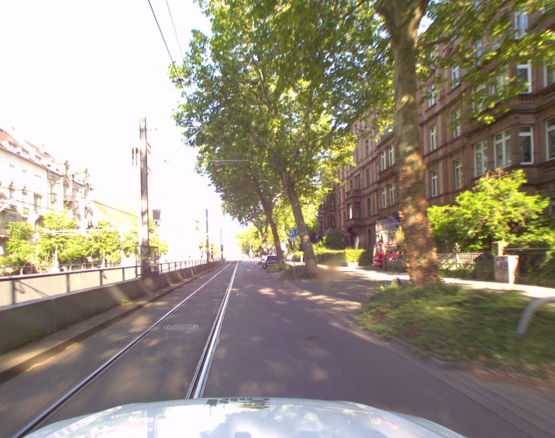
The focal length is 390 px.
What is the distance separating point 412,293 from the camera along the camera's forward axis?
26.4 ft

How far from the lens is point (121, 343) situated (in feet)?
21.0

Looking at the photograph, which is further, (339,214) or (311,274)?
(339,214)

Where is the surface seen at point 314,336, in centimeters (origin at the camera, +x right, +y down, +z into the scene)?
(65, 217, 713)

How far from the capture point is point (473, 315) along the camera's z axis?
5.96 metres

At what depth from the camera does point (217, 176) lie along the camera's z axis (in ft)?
133

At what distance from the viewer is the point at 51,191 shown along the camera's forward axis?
6040 centimetres

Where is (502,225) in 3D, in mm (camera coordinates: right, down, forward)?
(8978, 319, 16984)

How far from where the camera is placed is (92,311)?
8612 mm

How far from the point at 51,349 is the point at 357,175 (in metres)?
50.6

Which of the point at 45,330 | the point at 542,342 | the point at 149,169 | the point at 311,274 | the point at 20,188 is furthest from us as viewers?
the point at 20,188

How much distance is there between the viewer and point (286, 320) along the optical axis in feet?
28.9

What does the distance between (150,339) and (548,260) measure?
43.0 ft

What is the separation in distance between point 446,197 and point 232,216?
38834 millimetres

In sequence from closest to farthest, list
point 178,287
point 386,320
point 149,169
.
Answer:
point 386,320, point 149,169, point 178,287

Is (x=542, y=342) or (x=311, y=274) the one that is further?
(x=311, y=274)

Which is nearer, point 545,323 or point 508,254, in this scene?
point 545,323

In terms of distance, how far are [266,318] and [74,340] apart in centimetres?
431

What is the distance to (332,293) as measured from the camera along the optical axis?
14.6 m

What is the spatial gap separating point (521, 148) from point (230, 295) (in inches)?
700

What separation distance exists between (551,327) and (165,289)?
43.4ft

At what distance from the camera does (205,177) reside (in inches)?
1544

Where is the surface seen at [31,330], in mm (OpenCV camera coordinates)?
(-4175, 1850, 5944)
